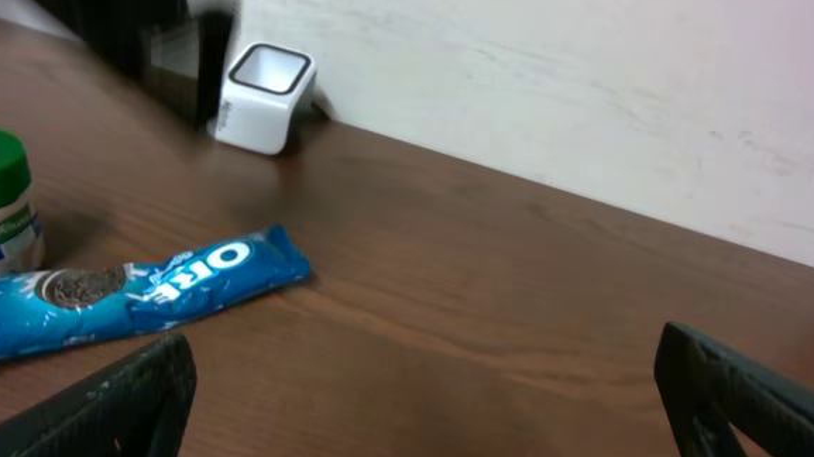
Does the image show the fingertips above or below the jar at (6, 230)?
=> below
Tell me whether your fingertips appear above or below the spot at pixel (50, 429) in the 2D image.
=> above
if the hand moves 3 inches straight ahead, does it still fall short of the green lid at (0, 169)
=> yes
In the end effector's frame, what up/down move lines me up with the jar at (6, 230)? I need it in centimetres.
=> down 5.0 centimetres
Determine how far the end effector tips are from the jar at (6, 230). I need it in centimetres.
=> approx. 28.4 centimetres
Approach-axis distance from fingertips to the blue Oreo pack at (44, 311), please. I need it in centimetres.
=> approx. 12.4 centimetres
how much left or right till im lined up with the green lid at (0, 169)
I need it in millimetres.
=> left 226 millimetres
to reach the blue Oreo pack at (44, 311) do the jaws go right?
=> no
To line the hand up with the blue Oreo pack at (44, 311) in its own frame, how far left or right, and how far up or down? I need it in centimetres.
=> left 20.1 centimetres / down 8.3 centimetres
